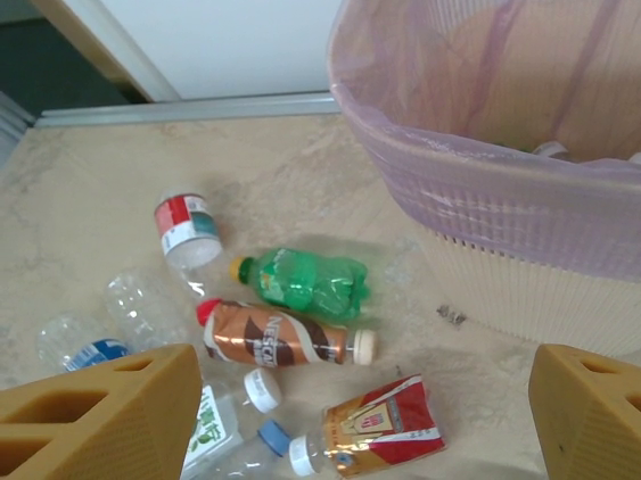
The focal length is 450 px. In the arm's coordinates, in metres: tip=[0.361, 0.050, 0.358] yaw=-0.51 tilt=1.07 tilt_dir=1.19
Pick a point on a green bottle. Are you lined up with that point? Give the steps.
Green bottle: at (304, 281)
Where the gripper would land if lowered straight down: (465, 466)
Error right in the picture ≈ -0.133 m
Error up in the picture ≈ 0.156 m
Picture right, in the arm's axes = (cos(yaw), sin(yaw)) = (cos(-0.51), sin(-0.51)) = (0.873, -0.488)
Picture up, in the arm's axes = (-sin(yaw), cos(yaw)) = (0.488, 0.873)
Move = error right * picture right + error up * picture up = -0.133 * (0.873, -0.488) + 0.156 * (0.488, 0.873) = (-0.040, 0.201) m
Goal = tip + move = (0.361, 0.050) + (-0.040, 0.201) = (0.321, 0.251) m
Distance to move = sqrt((-0.040)^2 + 0.201^2) = 0.205 m
Lined up (within 0.02 m)? 0.205 >= 0.02, so no
